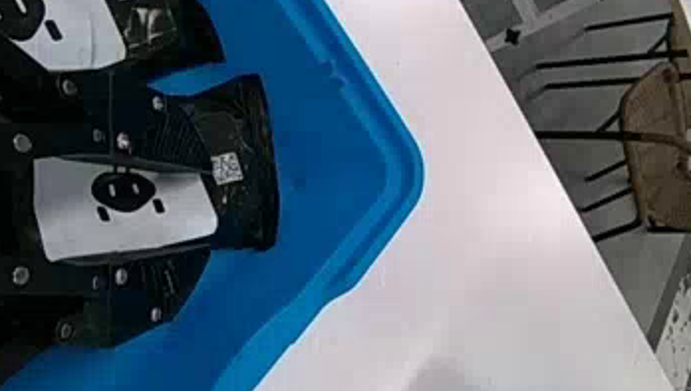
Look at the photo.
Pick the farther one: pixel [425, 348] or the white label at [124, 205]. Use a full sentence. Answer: Between the white label at [124, 205] and pixel [425, 348], the one that lies farther from the camera is pixel [425, 348].
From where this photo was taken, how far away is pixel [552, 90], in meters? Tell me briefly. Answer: Looking through the camera, pixel [552, 90] is about 1.77m away.
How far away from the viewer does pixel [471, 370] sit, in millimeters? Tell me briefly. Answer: Pixel [471, 370] has a depth from the camera of 325mm.
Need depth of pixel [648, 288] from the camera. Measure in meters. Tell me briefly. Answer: The camera sees pixel [648, 288] at a depth of 2.11m.
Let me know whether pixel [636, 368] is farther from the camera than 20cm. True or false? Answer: True
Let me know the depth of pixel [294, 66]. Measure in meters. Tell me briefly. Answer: Looking through the camera, pixel [294, 66] is about 0.20m away.
